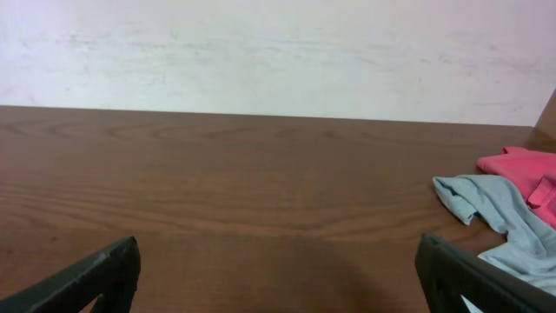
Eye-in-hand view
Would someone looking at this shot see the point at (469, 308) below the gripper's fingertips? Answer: Yes
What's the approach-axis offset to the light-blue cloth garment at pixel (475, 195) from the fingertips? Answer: 24 centimetres
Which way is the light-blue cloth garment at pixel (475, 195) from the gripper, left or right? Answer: Right
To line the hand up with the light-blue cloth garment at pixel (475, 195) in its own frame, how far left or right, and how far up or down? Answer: 26 centimetres to the right; 12 centimetres down
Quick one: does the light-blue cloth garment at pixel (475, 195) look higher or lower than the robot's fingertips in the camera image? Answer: Higher
